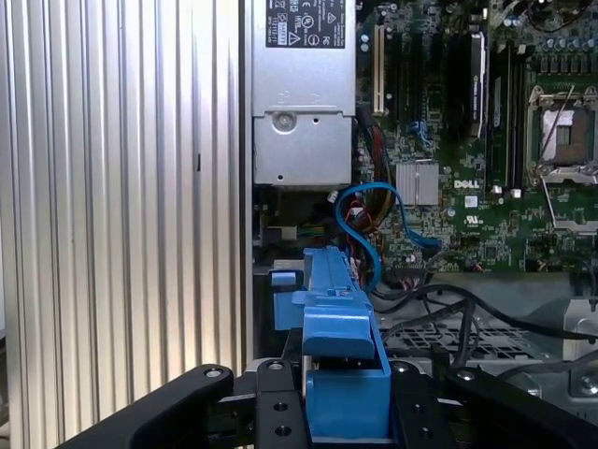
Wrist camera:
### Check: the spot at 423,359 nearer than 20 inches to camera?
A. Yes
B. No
A. Yes

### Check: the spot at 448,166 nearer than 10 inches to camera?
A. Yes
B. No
B. No

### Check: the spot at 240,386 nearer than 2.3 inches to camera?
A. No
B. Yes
A. No

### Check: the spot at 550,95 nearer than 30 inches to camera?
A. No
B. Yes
B. Yes

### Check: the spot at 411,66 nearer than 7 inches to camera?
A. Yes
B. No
B. No

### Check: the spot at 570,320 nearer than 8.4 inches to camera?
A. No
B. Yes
A. No

